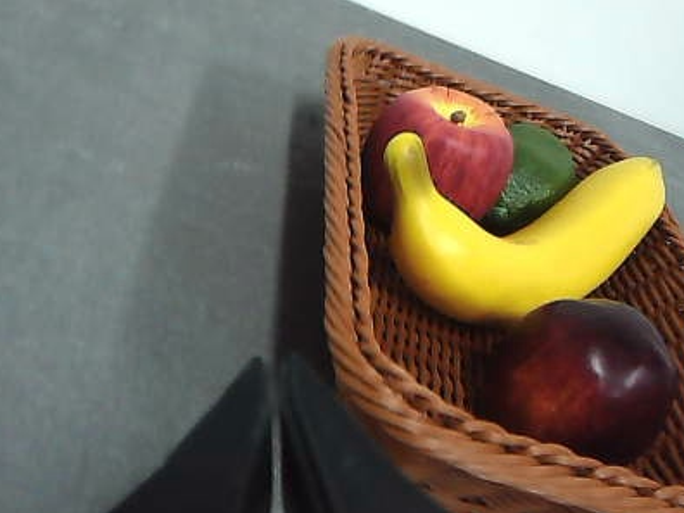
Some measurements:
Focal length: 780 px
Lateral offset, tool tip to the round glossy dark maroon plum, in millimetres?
105 right

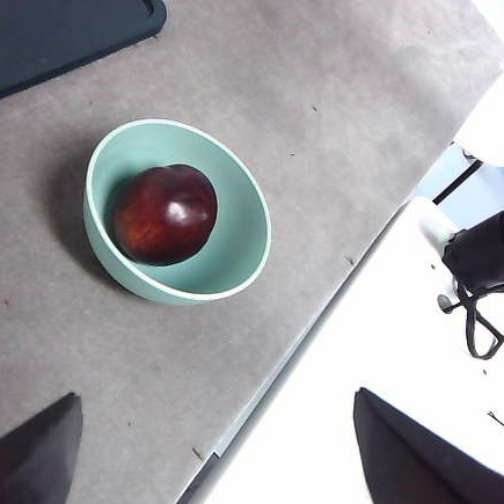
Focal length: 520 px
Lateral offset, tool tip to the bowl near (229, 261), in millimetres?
6 right

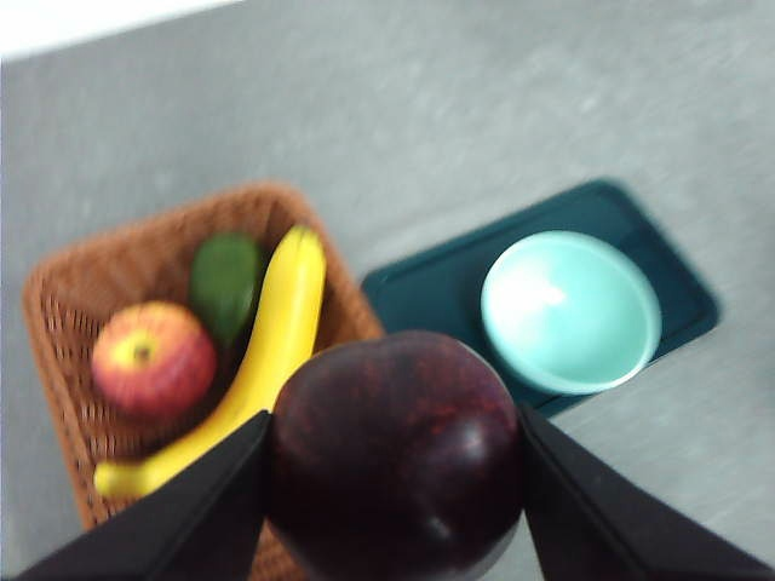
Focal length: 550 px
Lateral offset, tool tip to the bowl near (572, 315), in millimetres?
139 right

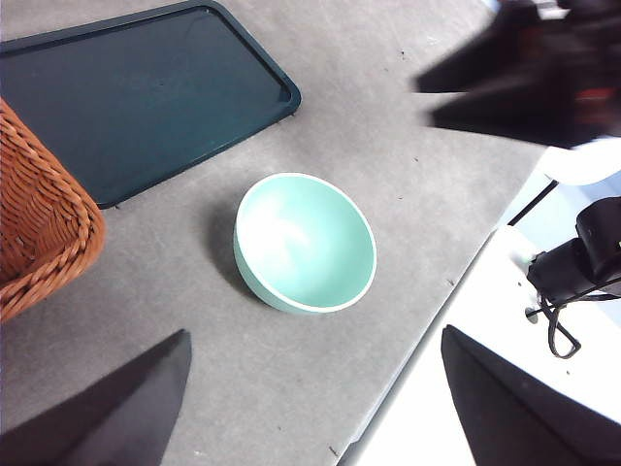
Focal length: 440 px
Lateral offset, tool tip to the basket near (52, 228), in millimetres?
167 left

